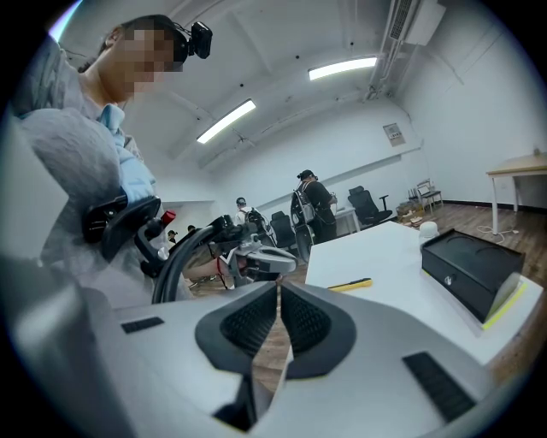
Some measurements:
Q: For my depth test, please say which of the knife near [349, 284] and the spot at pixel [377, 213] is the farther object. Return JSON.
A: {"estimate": "spot at pixel [377, 213]"}
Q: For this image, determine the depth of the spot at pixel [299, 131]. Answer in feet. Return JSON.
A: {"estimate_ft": 8.9}
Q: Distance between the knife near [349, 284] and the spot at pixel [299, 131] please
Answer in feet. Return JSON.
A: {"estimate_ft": 10.8}
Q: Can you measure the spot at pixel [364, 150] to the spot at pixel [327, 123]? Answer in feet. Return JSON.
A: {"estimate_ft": 3.4}
